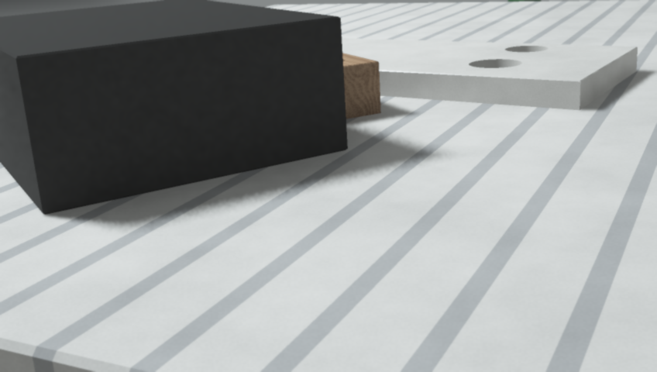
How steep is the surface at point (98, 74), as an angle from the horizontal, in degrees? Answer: 90 degrees
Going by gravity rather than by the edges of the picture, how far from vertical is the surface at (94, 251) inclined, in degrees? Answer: 90 degrees
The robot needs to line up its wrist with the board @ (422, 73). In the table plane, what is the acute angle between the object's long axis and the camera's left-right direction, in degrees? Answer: 33 degrees
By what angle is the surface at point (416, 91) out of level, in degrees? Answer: 90 degrees
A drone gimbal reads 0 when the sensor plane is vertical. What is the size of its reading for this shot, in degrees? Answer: 18 degrees
